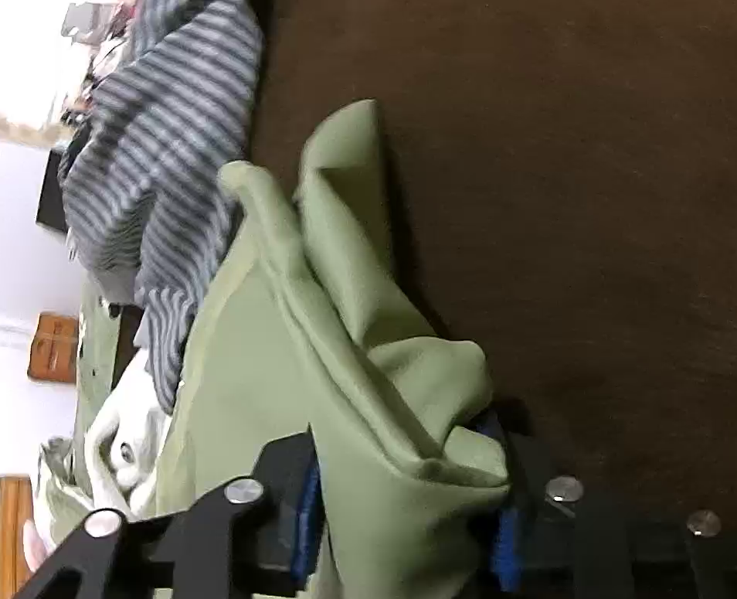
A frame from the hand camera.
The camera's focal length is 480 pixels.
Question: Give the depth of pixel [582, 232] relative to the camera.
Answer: That's 120 mm.

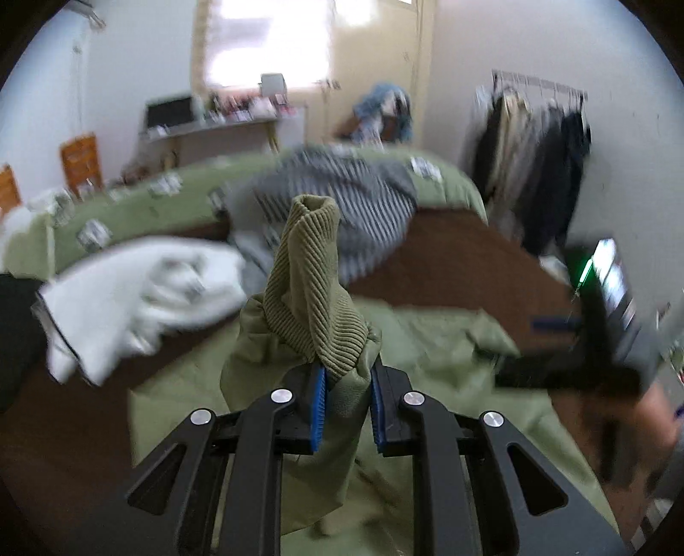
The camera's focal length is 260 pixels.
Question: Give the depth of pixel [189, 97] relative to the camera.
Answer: That's 1295 mm.

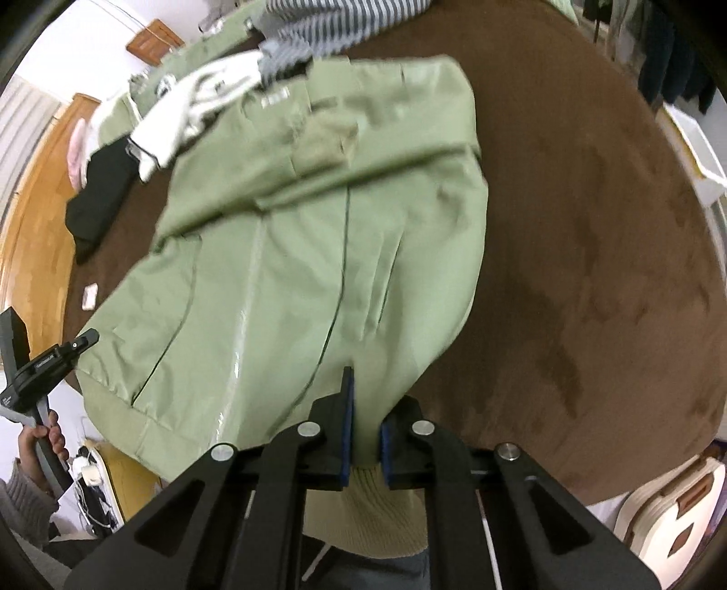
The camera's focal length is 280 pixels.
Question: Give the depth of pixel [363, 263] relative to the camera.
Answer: That's 282 mm.

